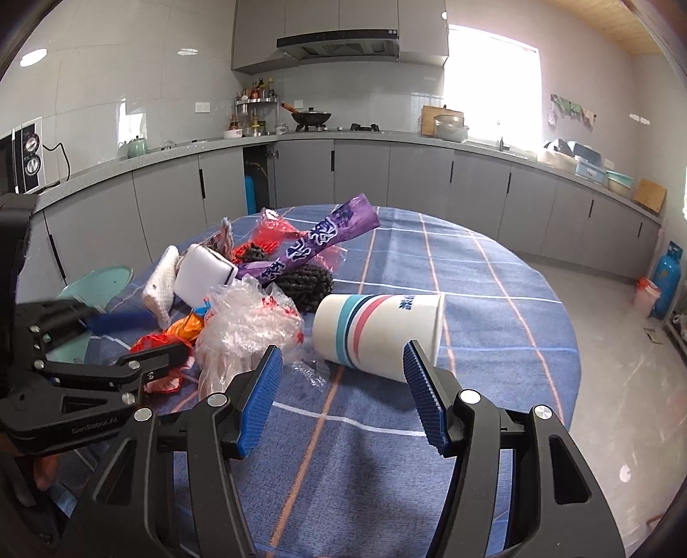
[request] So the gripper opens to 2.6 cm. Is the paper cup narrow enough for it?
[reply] Nope
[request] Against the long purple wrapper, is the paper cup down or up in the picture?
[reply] down
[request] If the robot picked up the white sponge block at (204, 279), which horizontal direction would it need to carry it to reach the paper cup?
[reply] right
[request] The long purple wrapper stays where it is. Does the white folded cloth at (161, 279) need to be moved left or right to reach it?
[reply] right
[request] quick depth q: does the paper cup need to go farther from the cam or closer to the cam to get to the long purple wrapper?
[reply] farther
